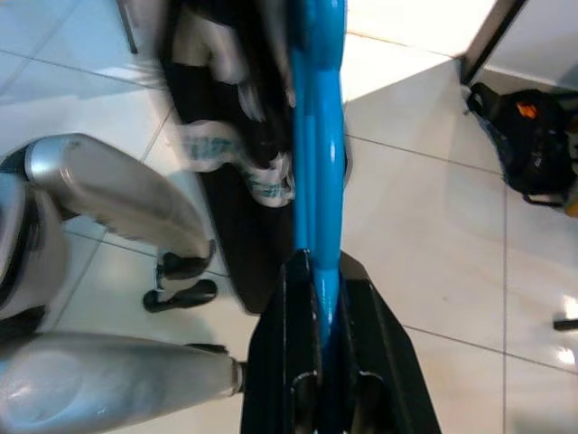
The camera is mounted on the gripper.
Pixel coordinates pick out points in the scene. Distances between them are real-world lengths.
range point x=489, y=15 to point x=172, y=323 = 1.303 m
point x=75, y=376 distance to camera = 0.303 m
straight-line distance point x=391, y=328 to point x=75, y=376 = 0.323 m
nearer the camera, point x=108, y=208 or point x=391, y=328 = point x=391, y=328
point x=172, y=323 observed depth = 0.878 m
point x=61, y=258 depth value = 0.339 m
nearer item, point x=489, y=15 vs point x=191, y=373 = point x=191, y=373
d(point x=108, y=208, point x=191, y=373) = 0.212 m
